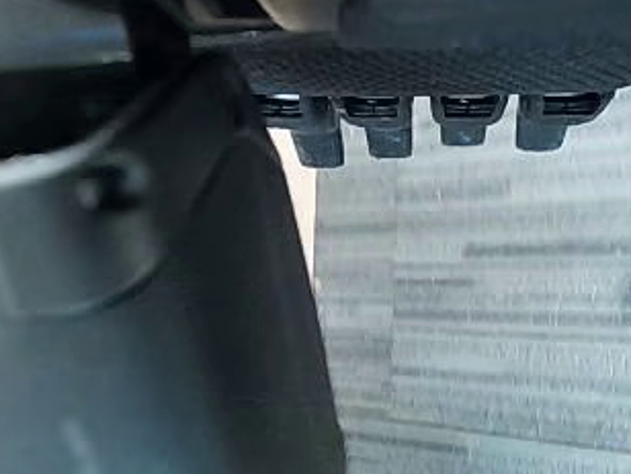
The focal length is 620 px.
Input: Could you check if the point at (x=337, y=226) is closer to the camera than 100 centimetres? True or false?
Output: true
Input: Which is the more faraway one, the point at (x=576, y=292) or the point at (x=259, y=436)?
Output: The point at (x=576, y=292), it's more distant.
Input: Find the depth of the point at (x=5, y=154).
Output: Maybe 6.0 centimetres.
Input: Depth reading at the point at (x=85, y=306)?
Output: 5.4 centimetres from the camera.
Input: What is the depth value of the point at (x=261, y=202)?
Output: The depth is 6.4 centimetres.
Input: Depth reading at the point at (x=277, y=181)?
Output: Maybe 6.7 centimetres.
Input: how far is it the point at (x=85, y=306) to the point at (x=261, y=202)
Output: The distance is about 1.8 centimetres.
